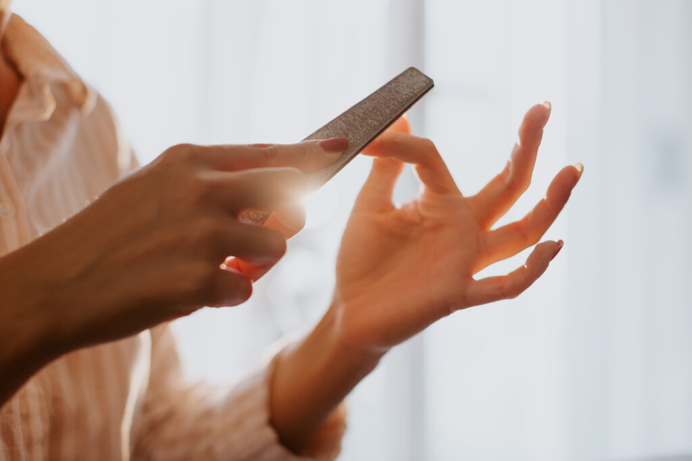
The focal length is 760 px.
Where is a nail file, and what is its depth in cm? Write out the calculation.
Pixel: (362, 125)
Endpoints: (250, 222), (424, 74)
Apparent span = √((424 - 250)² + (222 - 74)²) = 228 px
Real span ≈ 12.5 cm
Depth = focal length × real span / apparent span = 760 × 12.5 / 228 = 41.7 cm
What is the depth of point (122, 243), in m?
0.320
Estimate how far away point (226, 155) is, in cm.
33.8
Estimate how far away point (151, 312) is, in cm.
32.1
